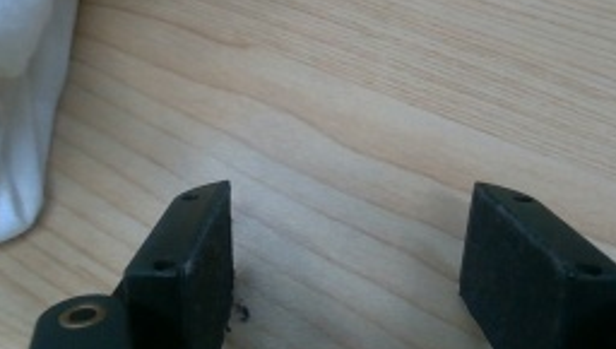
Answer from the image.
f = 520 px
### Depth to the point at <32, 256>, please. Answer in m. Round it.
approximately 0.14 m

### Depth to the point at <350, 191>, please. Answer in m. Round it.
approximately 0.14 m

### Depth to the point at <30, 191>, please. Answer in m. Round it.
approximately 0.14 m

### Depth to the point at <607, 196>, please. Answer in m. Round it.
approximately 0.14 m

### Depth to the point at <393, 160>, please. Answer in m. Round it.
approximately 0.15 m

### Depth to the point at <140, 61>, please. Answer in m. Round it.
approximately 0.17 m

